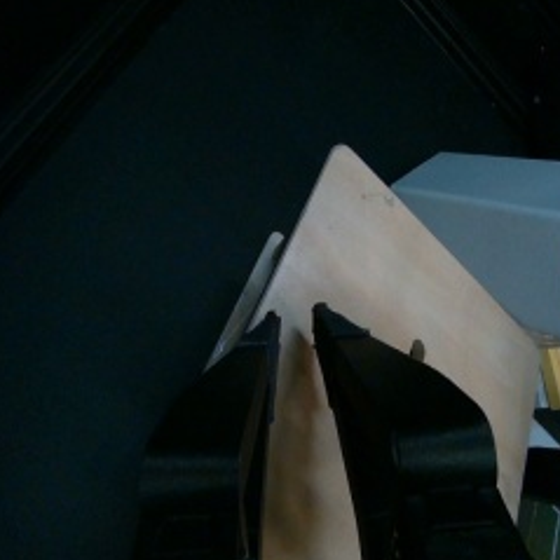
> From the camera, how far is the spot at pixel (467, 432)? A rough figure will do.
Approximately 0.07 m.
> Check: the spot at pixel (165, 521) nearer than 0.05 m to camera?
Nope
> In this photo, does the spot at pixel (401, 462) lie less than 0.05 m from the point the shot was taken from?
Nope
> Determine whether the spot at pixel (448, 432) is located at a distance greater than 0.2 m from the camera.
Nope
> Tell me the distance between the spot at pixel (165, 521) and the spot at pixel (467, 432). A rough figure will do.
Straight line: 0.06 m.
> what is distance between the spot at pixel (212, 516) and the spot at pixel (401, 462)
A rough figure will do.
Somewhere around 0.04 m.
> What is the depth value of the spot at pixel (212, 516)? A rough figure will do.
Roughly 0.07 m.
